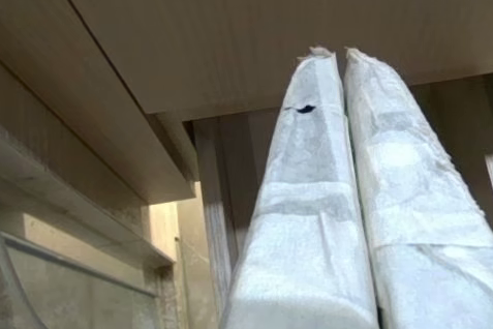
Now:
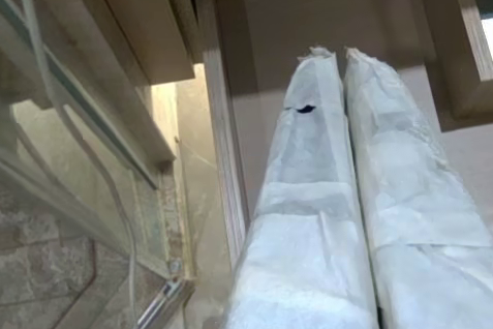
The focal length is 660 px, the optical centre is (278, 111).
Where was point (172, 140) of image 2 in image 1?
[171, 244]
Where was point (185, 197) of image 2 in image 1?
[186, 302]
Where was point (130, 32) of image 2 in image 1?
[126, 171]
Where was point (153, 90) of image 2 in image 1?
[151, 209]
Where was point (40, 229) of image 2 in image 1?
out of view
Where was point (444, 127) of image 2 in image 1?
hidden
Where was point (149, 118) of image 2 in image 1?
[147, 242]
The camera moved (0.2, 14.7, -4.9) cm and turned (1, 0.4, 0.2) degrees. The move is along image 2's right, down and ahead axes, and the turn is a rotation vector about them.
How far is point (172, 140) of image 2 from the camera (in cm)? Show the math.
Same point in image 1: (171, 244)
Lens distortion: small
Corrected for the turn = (171, 244) rotated by (-1, -0.4, -0.2) degrees = (166, 257)
Parallax in y = 257 - 140 = 117 px
Pixels from centre = 257 - 111 = 146 px
Depth = (focal length * move down - pixels from centre * move ahead) / parallax = (660 * 14.7 - 146 * (-4.9)) / 117 = (9702 - (-715.4)) / 117 = 10417.4 / 117 = 89.0 cm
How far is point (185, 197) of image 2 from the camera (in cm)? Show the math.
Same point in image 1: (186, 302)
Lens distortion: small
Corrected for the turn = (186, 302) rotated by (-1, -0.4, -0.2) degrees = (181, 315)
Parallax in y = 315 - 197 = 118 px
Pixels from centre = 315 - 111 = 204 px
Depth = (focal length * move down - pixels from centre * move ahead) / parallax = (660 * 14.7 - 204 * (-4.9)) / 118 = (9702 - (-999.6)) / 118 = 10701.6 / 118 = 90.7 cm
